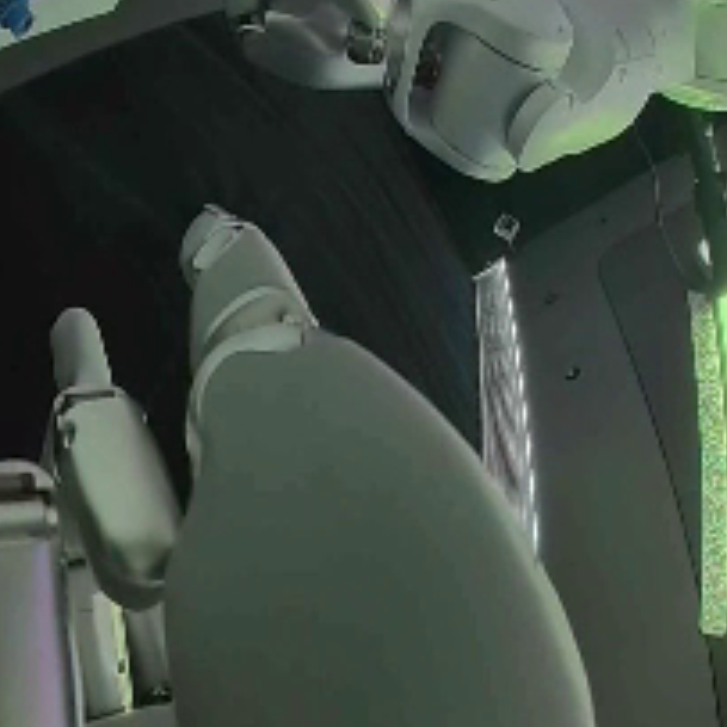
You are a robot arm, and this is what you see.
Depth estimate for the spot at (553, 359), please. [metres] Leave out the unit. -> 2.242
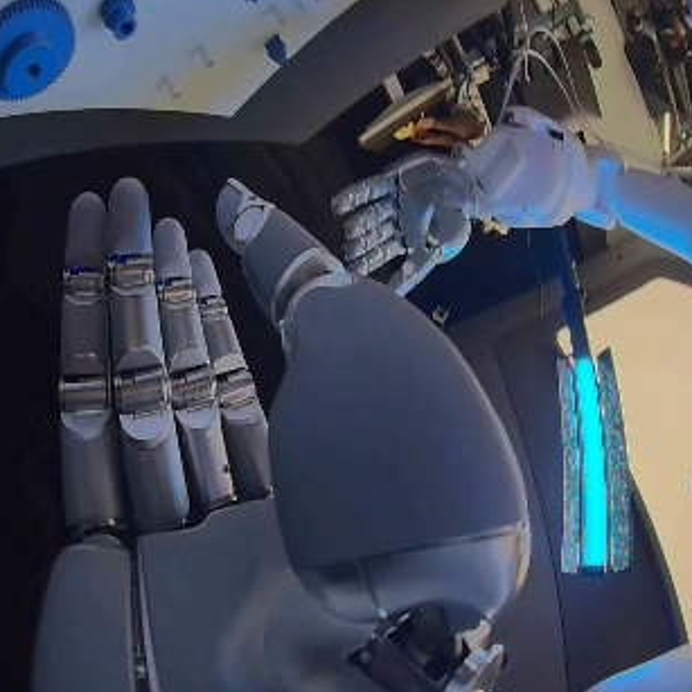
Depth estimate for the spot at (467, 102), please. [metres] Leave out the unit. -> 1.297
